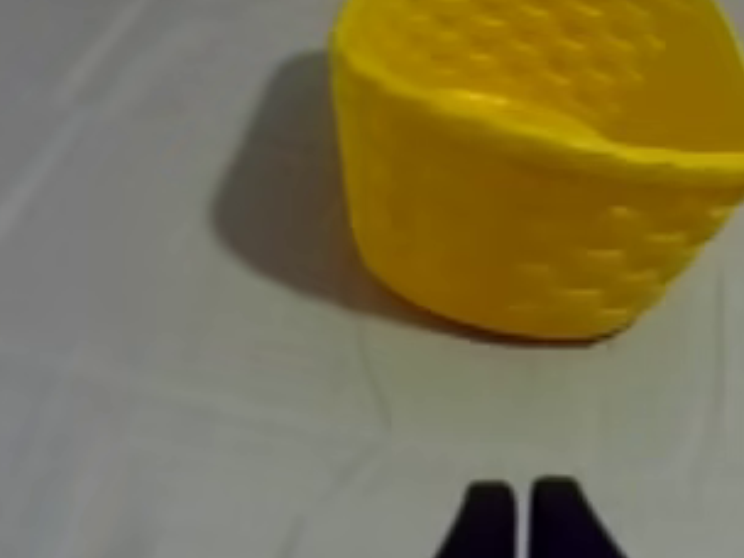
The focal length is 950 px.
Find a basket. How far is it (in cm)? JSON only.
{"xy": [556, 143], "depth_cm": 33.0}
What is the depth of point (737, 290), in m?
0.500
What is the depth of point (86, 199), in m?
0.426
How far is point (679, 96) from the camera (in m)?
0.492
